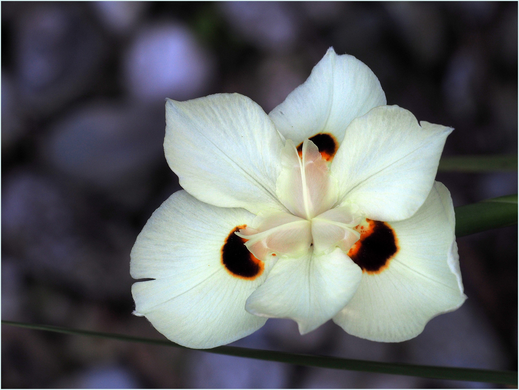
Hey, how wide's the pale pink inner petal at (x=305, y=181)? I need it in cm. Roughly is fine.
1 centimeter
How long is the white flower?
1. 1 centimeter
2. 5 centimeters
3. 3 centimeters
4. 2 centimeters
2
